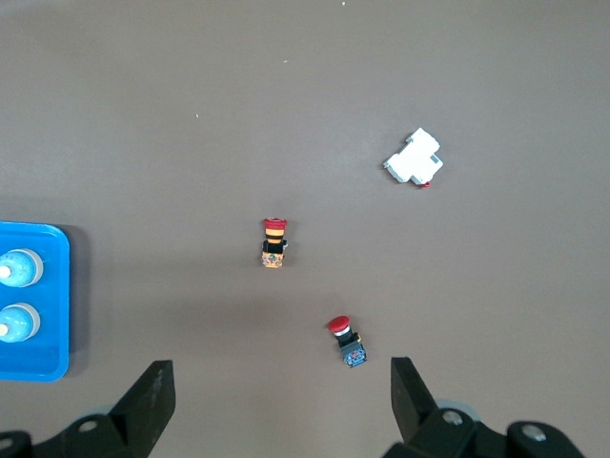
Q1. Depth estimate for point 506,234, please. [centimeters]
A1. 61.0 cm

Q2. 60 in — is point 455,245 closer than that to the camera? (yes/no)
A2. yes

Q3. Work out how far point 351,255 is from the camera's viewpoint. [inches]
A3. 24.3 in

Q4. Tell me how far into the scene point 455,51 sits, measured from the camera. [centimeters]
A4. 58.4 cm

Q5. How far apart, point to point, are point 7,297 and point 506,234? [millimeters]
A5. 852 mm

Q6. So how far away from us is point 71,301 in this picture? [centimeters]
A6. 62.8 cm

